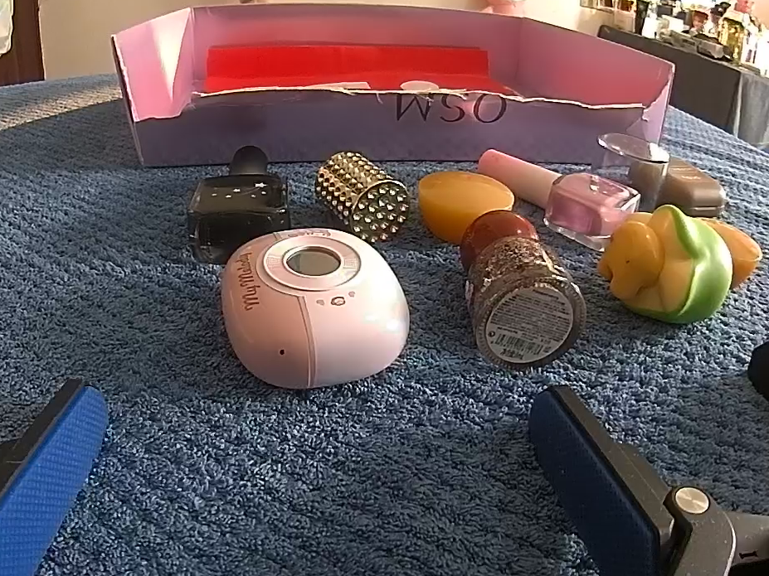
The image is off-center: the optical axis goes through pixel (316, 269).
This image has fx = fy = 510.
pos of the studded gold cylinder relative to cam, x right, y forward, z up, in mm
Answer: (20, 180, 15)
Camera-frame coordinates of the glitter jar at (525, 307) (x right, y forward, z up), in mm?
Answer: (53, 122, -16)
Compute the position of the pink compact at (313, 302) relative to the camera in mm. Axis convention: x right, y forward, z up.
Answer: (0, 116, -13)
